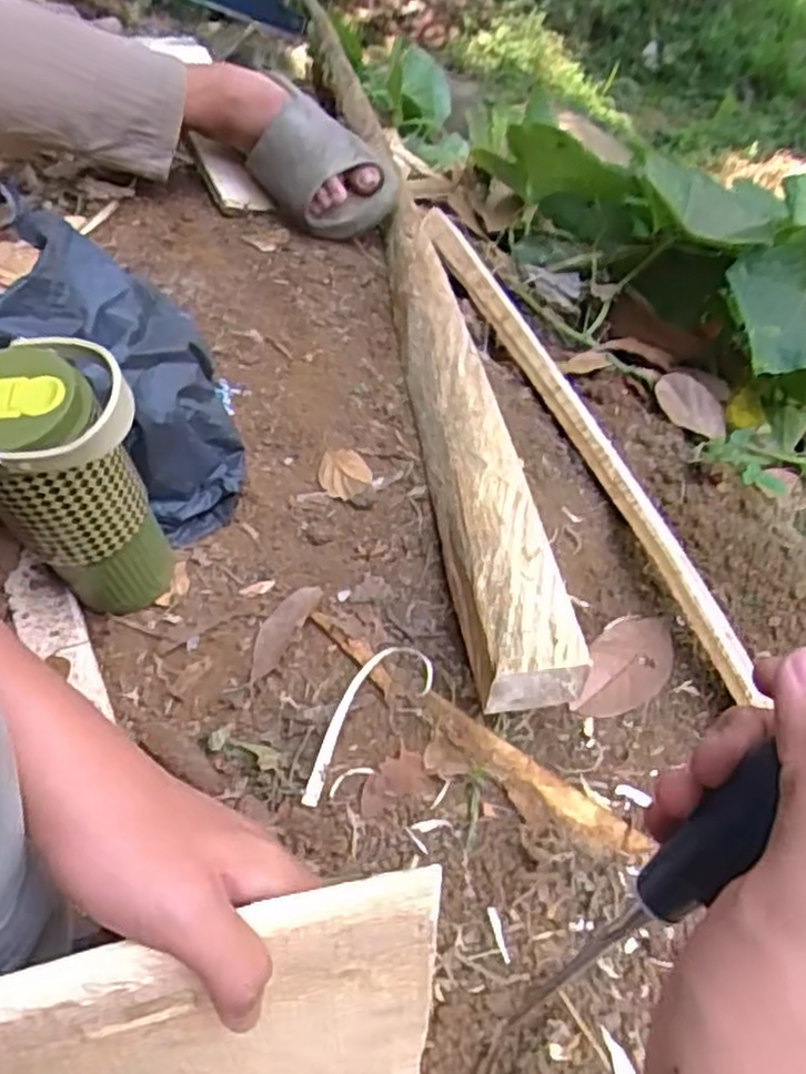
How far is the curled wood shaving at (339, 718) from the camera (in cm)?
53.5
